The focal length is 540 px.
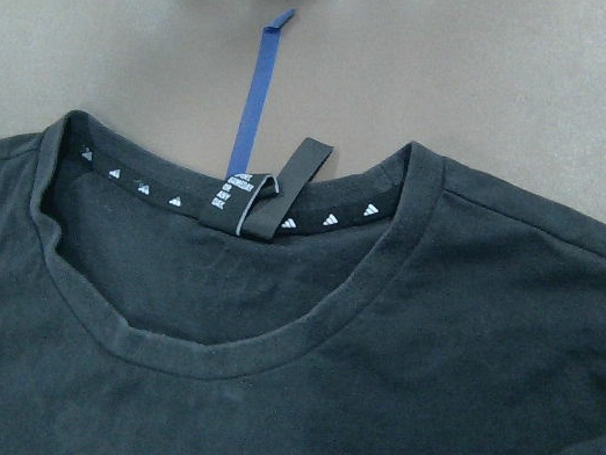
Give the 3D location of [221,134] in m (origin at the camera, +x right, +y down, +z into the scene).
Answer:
(-0.042, -0.048, 0.276)

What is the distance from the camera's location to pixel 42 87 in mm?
309

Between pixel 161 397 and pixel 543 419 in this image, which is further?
pixel 161 397

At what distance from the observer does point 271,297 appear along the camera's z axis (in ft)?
0.800

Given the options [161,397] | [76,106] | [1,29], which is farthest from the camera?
[1,29]

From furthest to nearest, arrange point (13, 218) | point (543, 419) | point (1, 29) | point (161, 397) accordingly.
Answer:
point (1, 29) > point (13, 218) > point (161, 397) > point (543, 419)

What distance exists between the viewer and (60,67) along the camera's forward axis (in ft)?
1.018

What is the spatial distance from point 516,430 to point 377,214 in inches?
4.08

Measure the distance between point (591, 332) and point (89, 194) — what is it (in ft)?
0.786

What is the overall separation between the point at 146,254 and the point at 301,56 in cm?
12.8

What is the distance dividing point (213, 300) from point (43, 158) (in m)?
0.120

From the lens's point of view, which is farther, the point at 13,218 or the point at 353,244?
the point at 13,218

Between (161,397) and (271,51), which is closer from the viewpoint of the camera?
(161,397)

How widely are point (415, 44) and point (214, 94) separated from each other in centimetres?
10.6

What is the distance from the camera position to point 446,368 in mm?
220

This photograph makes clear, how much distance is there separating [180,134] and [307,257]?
3.88 inches

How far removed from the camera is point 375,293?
0.763 feet

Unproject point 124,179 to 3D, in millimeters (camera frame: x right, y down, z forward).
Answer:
(-92, -25, 276)

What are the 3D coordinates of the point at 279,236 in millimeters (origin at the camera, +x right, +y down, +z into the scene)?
(-11, 4, 251)

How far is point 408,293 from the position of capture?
0.230 m

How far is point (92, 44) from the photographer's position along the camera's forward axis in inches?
12.22

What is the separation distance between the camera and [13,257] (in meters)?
0.274

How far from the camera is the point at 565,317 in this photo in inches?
8.49
